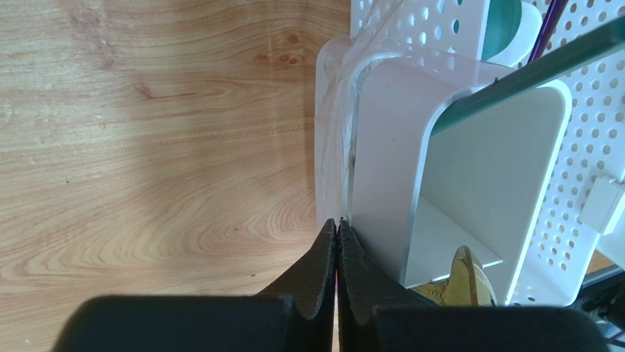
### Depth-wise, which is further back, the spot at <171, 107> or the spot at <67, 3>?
the spot at <171, 107>

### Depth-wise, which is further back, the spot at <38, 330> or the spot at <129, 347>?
the spot at <38, 330>

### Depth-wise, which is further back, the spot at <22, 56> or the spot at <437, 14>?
the spot at <22, 56>

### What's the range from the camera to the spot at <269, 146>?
~22.3 cm

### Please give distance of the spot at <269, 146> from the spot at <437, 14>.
~11.9 cm

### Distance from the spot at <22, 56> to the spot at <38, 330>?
~15.5 cm

